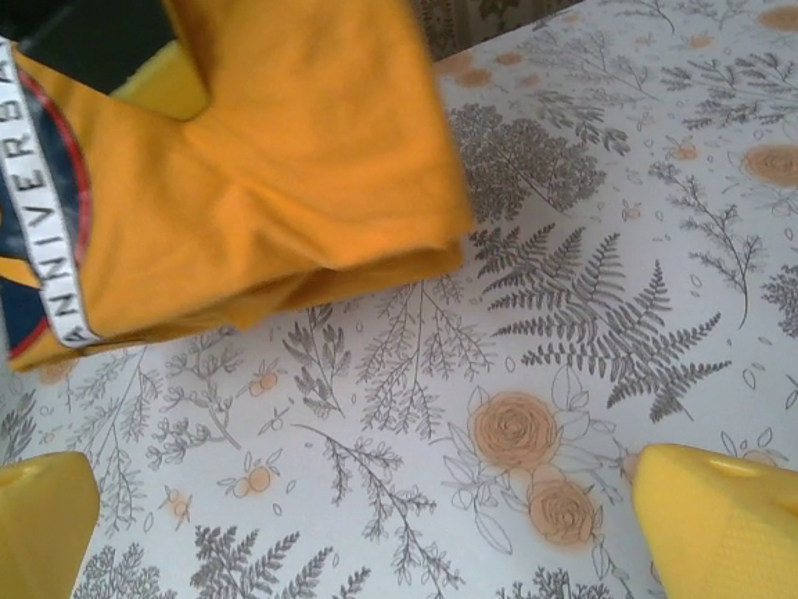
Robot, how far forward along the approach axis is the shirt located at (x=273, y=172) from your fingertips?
Roughly 5.7 inches
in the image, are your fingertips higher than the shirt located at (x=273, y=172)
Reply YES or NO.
NO
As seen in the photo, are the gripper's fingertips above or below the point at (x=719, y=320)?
Below
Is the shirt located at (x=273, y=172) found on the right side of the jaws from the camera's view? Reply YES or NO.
NO
